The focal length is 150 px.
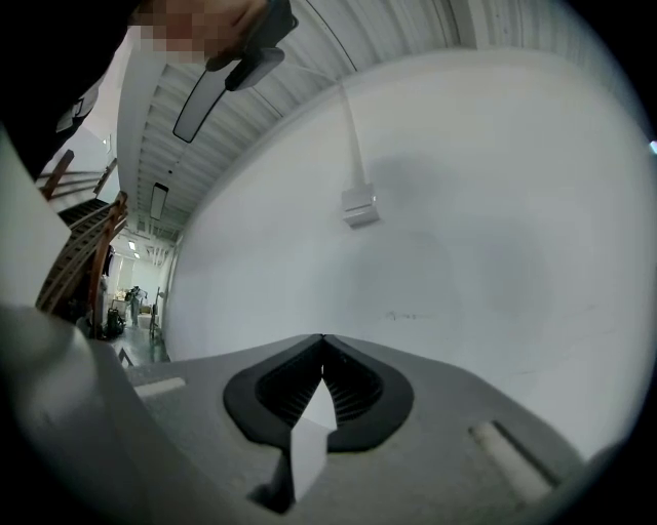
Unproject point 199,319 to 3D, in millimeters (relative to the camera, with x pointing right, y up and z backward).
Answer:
(-858, -399, -838)

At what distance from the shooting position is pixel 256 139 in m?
1.150

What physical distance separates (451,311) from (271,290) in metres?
0.486

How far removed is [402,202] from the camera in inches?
12.91

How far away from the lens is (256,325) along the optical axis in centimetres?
49.7

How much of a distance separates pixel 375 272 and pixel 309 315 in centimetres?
20.2

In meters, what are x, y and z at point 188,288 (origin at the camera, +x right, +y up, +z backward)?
(-1.290, -0.263, -1.153)

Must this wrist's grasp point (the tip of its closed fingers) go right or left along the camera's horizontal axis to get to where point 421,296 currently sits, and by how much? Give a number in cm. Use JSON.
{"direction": "right", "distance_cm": 18.8}

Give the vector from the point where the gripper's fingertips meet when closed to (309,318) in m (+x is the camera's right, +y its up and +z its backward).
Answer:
(-0.038, -0.099, -0.284)

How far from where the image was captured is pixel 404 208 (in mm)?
323

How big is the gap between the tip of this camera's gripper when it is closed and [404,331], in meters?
0.241

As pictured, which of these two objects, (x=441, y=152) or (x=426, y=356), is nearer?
(x=426, y=356)

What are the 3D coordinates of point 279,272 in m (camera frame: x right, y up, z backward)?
(-0.153, -0.038, -0.491)

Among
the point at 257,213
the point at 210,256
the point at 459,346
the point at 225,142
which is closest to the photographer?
the point at 459,346

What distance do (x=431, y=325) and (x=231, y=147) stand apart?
200.7 centimetres

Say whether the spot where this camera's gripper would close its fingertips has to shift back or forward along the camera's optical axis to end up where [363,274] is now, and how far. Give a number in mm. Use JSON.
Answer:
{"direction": "forward", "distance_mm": 235}

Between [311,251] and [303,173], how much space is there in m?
0.342

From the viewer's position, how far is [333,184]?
18.08 inches

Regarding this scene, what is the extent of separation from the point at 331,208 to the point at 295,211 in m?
0.150

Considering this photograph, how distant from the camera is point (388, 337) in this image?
28.0 centimetres

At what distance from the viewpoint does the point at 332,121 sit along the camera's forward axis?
57.1cm

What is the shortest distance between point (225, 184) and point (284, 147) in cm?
89.3

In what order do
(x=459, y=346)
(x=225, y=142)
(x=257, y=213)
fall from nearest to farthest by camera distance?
(x=459, y=346) → (x=257, y=213) → (x=225, y=142)

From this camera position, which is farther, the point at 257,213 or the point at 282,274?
the point at 257,213

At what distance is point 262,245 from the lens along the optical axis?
0.583 m

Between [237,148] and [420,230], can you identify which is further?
[237,148]

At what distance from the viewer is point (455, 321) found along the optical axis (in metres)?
0.222
